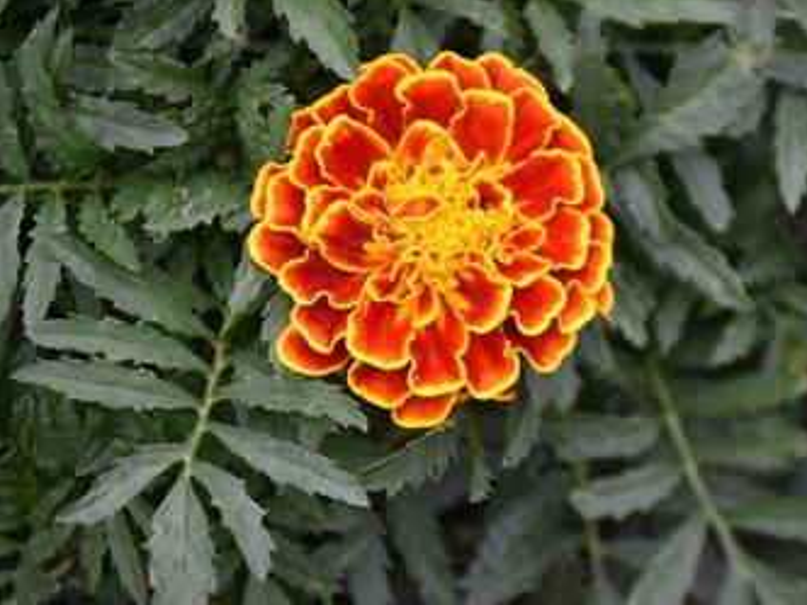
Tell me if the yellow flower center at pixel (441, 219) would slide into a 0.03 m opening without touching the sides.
Yes.
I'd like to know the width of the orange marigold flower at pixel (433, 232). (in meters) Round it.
0.05 m.
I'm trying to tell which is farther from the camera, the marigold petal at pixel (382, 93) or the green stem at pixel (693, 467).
The green stem.
